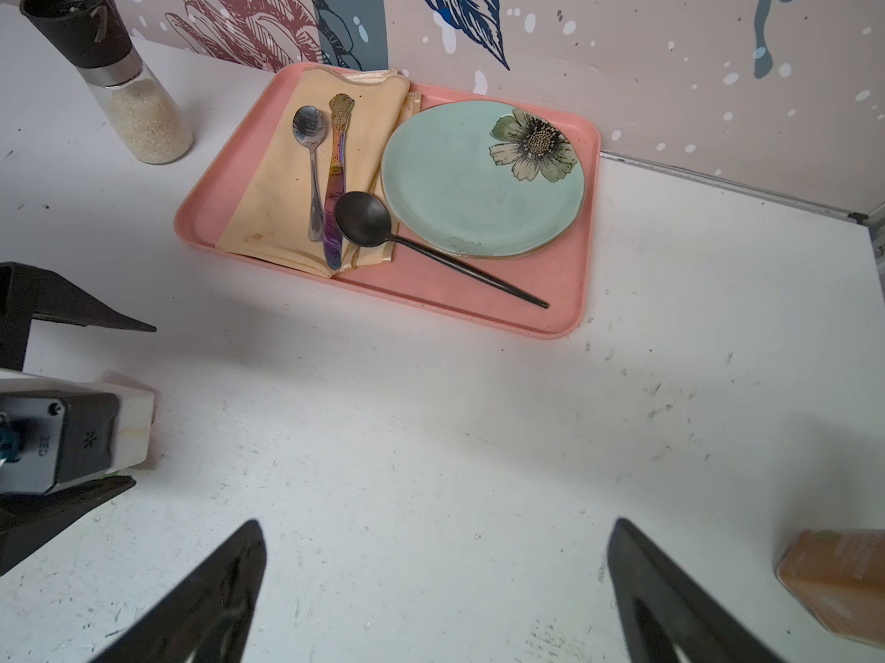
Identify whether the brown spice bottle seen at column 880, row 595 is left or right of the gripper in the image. Right
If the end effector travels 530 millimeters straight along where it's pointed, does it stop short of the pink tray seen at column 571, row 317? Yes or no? No
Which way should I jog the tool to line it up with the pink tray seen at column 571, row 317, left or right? Right
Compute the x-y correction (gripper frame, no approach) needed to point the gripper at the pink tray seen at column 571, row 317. Right: 11.2 centimeters, then down: 5.2 centimeters
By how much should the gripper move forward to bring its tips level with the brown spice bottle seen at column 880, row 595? 5.3 centimeters
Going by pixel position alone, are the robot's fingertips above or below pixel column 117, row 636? Above
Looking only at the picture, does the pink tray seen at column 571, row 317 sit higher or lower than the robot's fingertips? Higher
